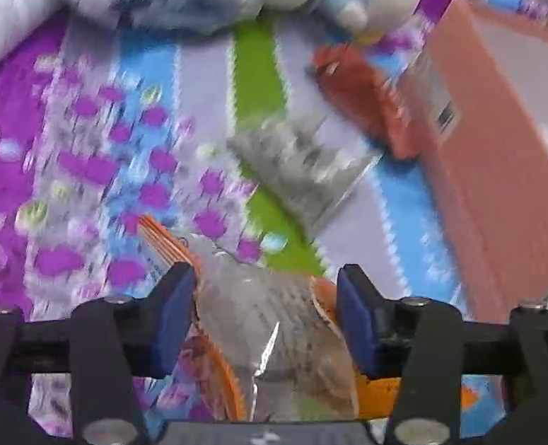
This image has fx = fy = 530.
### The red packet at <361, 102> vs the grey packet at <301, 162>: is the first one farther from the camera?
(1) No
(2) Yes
(2)

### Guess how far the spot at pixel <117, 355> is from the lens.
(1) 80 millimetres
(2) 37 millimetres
(1)

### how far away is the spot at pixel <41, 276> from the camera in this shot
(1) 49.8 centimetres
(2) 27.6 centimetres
(2)

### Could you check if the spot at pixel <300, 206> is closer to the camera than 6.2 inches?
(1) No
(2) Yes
(1)

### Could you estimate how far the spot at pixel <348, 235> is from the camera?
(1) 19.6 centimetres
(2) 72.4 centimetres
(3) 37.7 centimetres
(3)

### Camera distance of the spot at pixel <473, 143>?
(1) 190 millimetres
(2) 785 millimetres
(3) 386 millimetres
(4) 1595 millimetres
(3)

